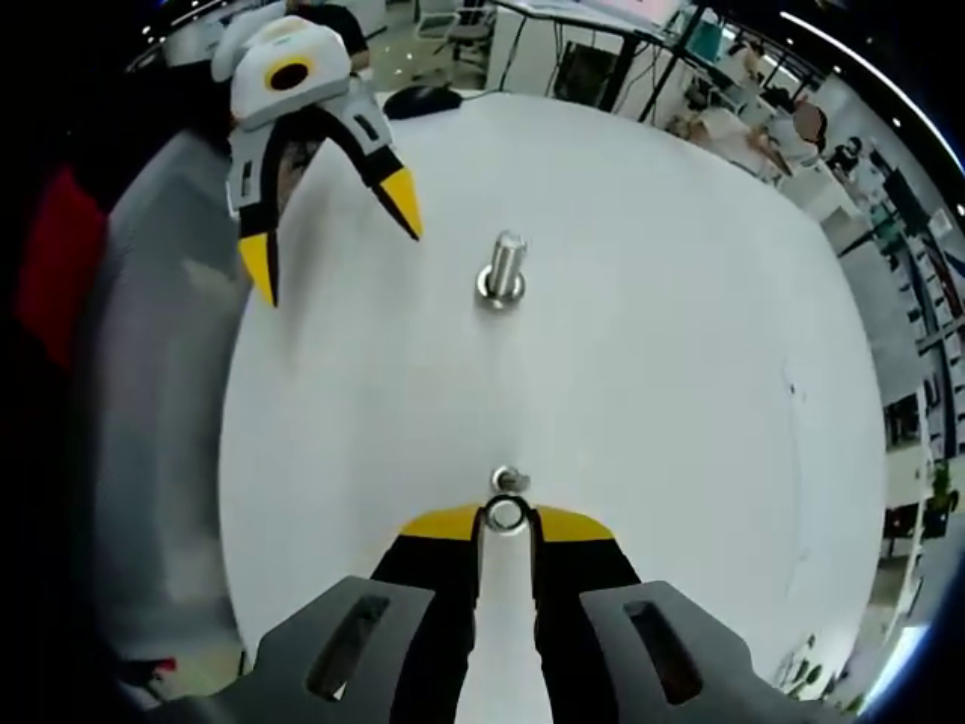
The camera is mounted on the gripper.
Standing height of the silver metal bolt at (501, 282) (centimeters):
6.7
